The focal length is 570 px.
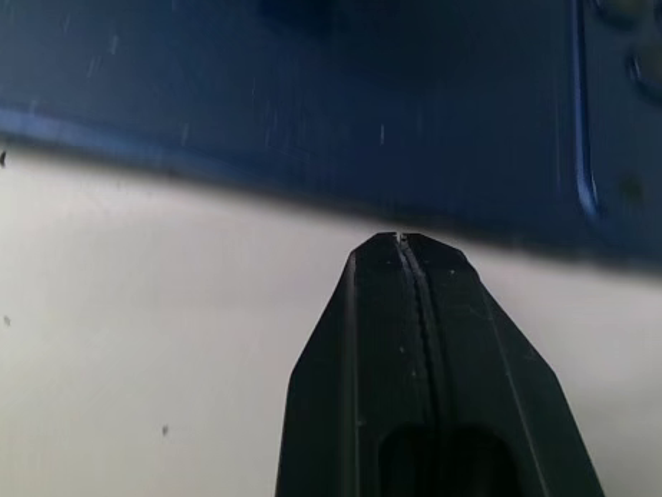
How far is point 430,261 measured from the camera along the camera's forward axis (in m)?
0.08

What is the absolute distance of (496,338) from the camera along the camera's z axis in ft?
0.22

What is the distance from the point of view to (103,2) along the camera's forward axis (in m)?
0.10

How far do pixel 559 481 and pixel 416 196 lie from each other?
0.06 meters

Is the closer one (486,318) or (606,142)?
(486,318)

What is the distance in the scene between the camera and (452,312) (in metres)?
0.07

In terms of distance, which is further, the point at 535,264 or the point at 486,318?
the point at 535,264

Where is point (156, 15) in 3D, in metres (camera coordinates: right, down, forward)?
(-0.033, -0.044, 0.105)

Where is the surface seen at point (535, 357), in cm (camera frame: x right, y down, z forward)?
(2.4, 1.3, 6.6)

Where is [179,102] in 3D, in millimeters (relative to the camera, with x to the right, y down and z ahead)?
(-27, -26, 102)

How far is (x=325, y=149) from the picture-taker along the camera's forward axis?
10.4 centimetres

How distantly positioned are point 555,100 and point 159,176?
8.4 cm

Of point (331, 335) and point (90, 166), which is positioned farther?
point (90, 166)

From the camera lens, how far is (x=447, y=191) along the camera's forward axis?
107mm

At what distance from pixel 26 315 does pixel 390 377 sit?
0.07 metres

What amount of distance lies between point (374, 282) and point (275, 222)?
0.04 metres

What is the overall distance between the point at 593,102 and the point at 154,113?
3.66 inches

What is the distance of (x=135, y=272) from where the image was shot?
10.3cm

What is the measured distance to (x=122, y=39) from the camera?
0.10m

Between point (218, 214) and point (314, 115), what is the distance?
0.03 m

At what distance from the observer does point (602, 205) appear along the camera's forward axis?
0.12 metres
